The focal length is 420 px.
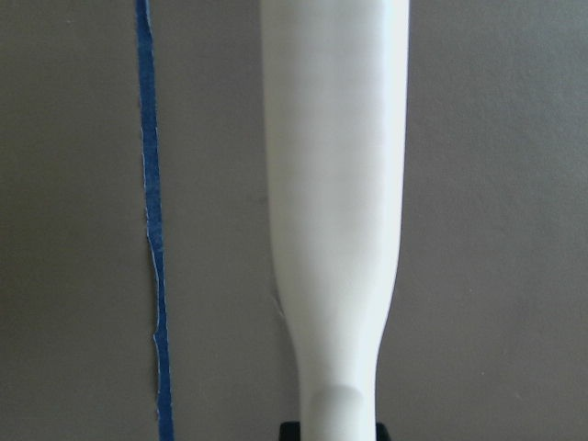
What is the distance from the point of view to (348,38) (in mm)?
103

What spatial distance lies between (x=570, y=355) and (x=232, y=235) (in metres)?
0.217

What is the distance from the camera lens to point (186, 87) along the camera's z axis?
254 millimetres

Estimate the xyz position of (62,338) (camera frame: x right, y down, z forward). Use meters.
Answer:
(-0.155, 0.080, 0.283)

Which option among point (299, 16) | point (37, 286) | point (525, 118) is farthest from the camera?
point (37, 286)

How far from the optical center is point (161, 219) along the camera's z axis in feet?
0.872

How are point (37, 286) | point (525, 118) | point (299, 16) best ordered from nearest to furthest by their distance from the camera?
point (299, 16), point (525, 118), point (37, 286)

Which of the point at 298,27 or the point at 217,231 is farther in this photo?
the point at 217,231

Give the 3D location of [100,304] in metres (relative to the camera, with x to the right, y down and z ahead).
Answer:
(-0.127, 0.056, 0.277)

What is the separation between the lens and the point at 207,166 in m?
0.259

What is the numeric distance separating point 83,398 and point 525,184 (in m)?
0.313

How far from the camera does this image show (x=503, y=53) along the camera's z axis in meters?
0.236

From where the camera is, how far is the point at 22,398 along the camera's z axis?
0.291 m

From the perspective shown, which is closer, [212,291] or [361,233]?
[361,233]

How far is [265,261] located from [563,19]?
0.709 feet

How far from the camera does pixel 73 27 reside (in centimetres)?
25.5

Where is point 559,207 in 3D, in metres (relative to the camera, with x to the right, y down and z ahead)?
(0.153, -0.007, 0.245)

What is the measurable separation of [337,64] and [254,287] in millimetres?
185

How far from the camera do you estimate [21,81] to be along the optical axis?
0.262 metres

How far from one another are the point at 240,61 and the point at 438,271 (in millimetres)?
172

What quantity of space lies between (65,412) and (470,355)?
0.890 ft

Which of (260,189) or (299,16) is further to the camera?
(260,189)

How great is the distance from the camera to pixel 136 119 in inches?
10.19
